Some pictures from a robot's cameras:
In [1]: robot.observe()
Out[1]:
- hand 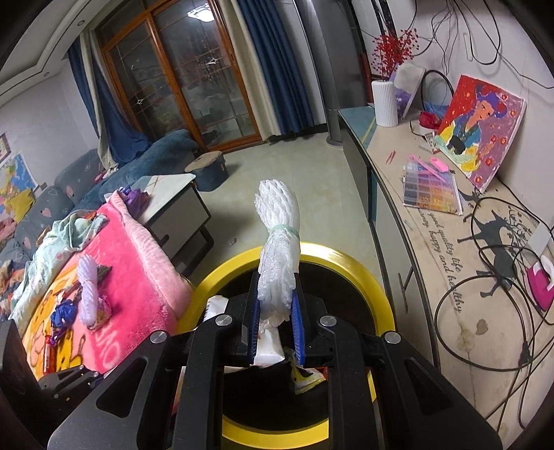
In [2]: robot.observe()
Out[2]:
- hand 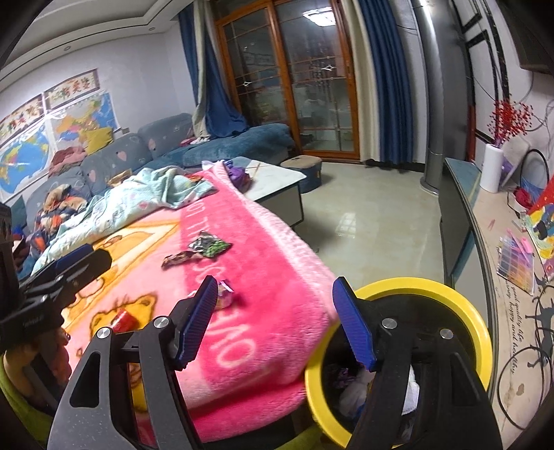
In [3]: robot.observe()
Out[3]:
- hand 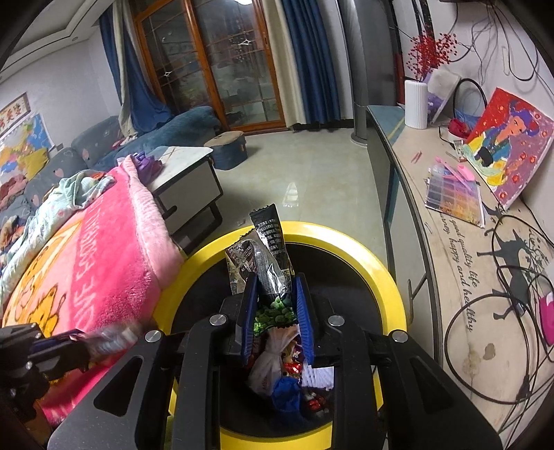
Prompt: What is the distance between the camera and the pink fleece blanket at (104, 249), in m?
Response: 0.253 metres

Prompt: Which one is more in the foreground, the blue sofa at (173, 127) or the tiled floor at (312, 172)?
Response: the tiled floor

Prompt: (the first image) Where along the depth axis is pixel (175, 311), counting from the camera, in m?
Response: 0.233 metres

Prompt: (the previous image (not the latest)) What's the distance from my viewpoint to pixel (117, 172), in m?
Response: 1.990 metres

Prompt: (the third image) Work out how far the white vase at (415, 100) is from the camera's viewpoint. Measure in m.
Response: 0.568 metres

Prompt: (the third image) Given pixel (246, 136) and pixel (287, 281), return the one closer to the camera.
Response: pixel (287, 281)

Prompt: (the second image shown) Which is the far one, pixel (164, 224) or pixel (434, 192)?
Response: pixel (434, 192)

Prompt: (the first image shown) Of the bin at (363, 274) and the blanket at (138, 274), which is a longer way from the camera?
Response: the blanket

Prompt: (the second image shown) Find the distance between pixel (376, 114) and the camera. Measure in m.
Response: 1.544 metres

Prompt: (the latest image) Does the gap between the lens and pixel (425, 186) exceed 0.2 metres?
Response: yes

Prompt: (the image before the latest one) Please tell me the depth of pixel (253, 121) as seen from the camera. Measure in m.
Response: 2.679 metres

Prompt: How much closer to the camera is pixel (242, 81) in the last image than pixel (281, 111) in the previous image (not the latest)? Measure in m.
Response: 0.403 metres

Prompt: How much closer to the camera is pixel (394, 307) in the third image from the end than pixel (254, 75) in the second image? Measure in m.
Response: 1.737 metres

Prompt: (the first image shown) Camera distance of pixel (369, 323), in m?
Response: 0.217 metres

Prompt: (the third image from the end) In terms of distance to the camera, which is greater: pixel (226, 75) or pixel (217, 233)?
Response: pixel (226, 75)

